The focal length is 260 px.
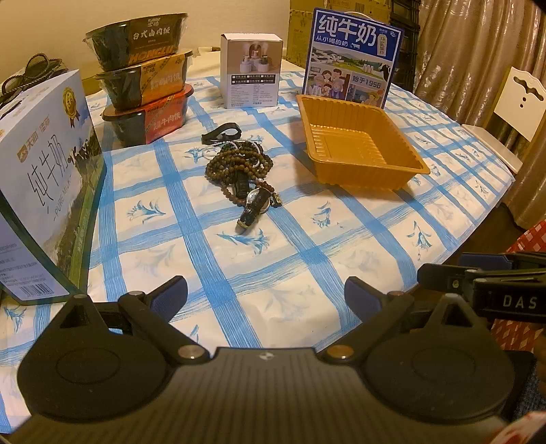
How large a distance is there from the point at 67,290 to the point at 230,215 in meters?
0.23

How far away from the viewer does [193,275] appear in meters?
0.27

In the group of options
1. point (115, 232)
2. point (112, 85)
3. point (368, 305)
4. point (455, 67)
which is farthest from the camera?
point (455, 67)

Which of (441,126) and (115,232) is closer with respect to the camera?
(115,232)

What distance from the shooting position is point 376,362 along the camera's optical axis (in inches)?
2.02

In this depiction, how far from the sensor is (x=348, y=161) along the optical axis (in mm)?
359

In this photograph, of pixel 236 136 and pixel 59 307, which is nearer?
pixel 59 307

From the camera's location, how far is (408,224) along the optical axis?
1.156 feet

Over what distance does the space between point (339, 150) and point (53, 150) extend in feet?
1.56

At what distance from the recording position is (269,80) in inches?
22.01

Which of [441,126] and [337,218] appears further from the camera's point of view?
[441,126]

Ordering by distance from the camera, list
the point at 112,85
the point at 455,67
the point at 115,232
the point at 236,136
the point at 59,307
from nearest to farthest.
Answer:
the point at 59,307, the point at 115,232, the point at 112,85, the point at 236,136, the point at 455,67

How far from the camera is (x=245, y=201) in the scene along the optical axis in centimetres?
35.6

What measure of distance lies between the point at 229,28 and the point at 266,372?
145.8 centimetres

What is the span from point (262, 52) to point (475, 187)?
0.61m

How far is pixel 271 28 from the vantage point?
44.91 inches

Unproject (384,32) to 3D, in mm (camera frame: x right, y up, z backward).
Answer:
(287, 443, -441)

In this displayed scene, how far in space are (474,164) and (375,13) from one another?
791mm

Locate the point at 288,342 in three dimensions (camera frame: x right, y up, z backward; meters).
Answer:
(0.022, -0.124, -0.228)

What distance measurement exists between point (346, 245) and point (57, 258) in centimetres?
34.1

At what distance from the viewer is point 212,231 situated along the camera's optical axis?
0.32 m

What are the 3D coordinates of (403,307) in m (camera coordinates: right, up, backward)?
(0.050, -0.033, -0.078)

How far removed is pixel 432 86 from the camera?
144.5 centimetres
